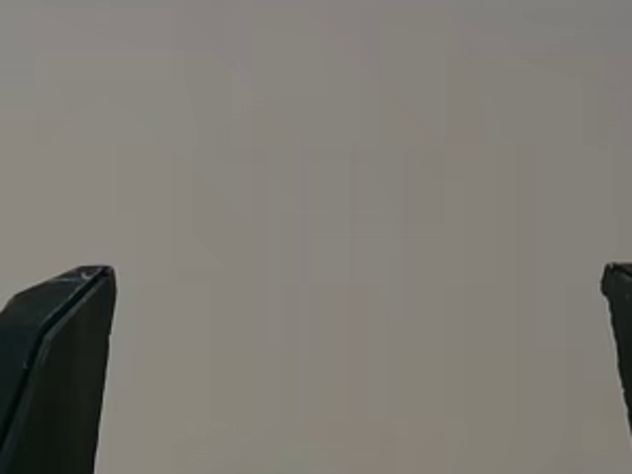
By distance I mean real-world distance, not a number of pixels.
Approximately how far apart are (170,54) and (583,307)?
18.9cm

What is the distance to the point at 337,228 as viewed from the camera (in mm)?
262

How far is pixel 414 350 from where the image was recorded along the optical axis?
0.738ft

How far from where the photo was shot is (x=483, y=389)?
217 millimetres

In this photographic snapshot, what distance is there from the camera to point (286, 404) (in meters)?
0.21

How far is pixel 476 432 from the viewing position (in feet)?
0.68

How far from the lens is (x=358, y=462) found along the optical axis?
0.645ft

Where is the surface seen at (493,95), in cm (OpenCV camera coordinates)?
(6.9, -5.5, 33.4)

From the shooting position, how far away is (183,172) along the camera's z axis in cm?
27.8

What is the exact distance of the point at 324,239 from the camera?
258 millimetres

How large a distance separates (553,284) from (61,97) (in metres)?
0.18

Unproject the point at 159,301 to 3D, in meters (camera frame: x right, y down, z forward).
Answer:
(-0.043, 0.018, 0.231)

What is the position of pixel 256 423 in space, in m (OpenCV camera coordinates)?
(-0.015, 0.045, 0.203)

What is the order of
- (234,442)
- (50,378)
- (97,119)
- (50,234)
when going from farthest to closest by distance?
(97,119)
(50,234)
(234,442)
(50,378)

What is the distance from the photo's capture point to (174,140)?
0.29m

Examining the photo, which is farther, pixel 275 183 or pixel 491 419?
pixel 275 183

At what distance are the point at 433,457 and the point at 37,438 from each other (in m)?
0.13

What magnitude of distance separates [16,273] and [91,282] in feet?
0.44

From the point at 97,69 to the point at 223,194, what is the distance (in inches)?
3.62

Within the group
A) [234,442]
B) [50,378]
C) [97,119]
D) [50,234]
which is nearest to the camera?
[50,378]

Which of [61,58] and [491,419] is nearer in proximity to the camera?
[491,419]

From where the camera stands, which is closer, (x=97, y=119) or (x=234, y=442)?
(x=234, y=442)

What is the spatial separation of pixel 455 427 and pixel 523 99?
0.549 feet
